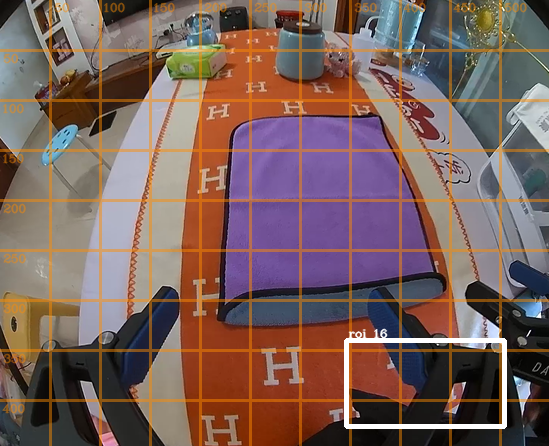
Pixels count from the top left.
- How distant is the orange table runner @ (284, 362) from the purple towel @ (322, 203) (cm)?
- Approx. 21.4 cm.
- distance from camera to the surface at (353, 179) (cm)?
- Approx. 34.0 cm.
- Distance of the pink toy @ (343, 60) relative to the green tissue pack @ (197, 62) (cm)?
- Approx. 35.8 cm.
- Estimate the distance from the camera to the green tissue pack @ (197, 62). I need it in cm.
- Approx. 44.7 cm.
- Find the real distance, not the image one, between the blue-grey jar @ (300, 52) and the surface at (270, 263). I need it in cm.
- Approx. 44.3 cm.
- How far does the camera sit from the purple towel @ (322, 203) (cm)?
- Approx. 32.1 cm.
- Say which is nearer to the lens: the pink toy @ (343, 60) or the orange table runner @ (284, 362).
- The orange table runner.
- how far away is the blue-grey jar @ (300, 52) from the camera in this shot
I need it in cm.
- Approx. 40.8 cm.
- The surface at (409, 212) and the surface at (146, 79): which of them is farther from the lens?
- The surface at (146, 79).
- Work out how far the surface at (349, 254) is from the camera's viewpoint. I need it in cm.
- Approx. 28.7 cm.
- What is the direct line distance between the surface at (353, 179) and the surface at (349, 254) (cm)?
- Approx. 12.3 cm.
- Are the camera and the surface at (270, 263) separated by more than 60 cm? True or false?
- False.
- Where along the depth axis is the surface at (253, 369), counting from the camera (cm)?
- Approx. 22.8 cm.
